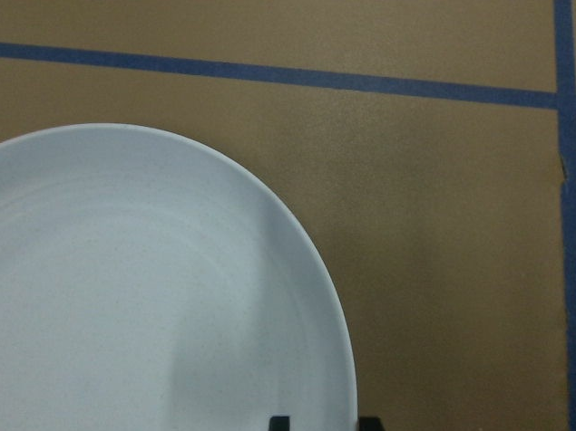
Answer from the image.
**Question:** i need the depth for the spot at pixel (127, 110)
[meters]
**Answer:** 0.226

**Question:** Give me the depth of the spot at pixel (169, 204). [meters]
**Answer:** 0.198

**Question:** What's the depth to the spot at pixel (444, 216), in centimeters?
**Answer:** 19.9

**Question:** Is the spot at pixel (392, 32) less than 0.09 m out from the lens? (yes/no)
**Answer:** no

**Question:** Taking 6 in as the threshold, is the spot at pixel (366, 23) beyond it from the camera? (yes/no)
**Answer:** yes

